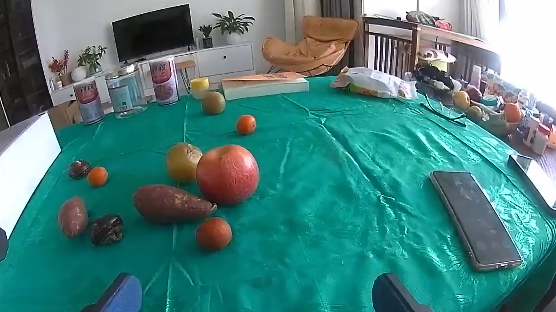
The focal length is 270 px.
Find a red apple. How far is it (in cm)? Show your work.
Location: (227, 172)
Edges: (200, 189), (255, 161)
Size in pixels = √((255 - 200)² + (189 - 161)²) = 62 px
Physical size ≈ 6.5 cm
Depth = focal length × physical size / size in pixels = 270 × 6.5 / 62 = 28.3 cm
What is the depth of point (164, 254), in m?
0.249
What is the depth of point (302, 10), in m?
2.318
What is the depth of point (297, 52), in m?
2.135
